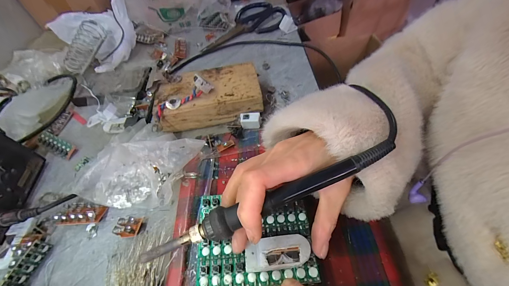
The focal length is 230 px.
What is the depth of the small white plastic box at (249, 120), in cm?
31.1
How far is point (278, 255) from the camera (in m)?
0.18
